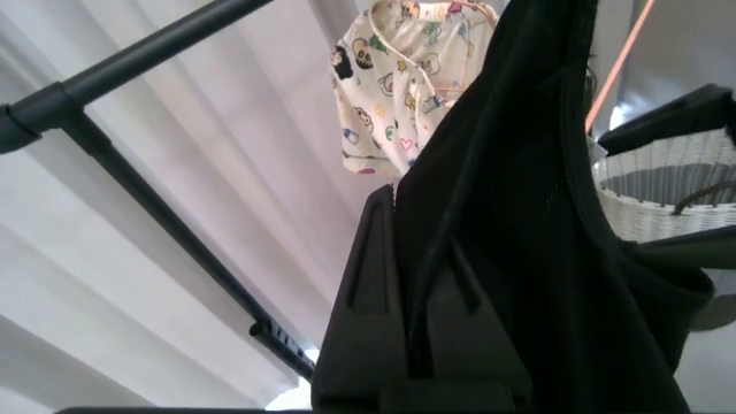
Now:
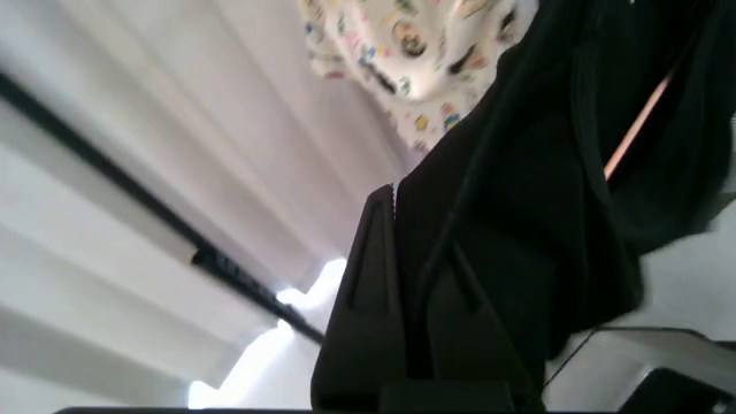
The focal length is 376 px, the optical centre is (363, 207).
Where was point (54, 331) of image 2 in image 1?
[94, 376]
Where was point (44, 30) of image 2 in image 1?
[140, 111]
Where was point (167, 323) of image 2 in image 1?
[196, 376]
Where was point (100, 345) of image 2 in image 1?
[132, 393]
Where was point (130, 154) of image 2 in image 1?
[189, 215]
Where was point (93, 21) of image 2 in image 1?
[180, 104]
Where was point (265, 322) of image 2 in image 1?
[287, 381]
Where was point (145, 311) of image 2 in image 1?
[178, 362]
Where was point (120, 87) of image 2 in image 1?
[191, 158]
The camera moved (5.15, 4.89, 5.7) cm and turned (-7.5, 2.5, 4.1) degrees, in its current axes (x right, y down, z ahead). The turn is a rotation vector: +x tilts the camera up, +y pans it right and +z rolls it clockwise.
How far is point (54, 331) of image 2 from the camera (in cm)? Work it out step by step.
In image 1: (94, 376)
Lens distortion: small
Without the rotation = (94, 376) rotated by (7.5, -2.5, -4.1) degrees = (94, 343)
Parallax in x = 94 - 54 = 40 px
Pixels from centre = 94 - 363 = -269 px
Depth = (focal length × move right - pixels from centre × move ahead) / parallax = (376 × 5.15 - (-269) × 5.7) / 40 = (1936.4 - (-1533.3)) / 40 = 3469.7 / 40 = 86.7 cm
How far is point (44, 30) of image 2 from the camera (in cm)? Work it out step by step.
In image 1: (140, 111)
Lens distortion: small
Without the rotation = (140, 111) rotated by (7.5, -2.5, -4.1) degrees = (99, 71)
Parallax in x = 99 - 44 = 55 px
Pixels from centre = 99 - 363 = -264 px
Depth = (focal length × move right - pixels from centre × move ahead) / parallax = (376 × 5.15 - (-264) × 5.7) / 55 = (1936.4 - (-1504.8)) / 55 = 3441.2 / 55 = 62.6 cm
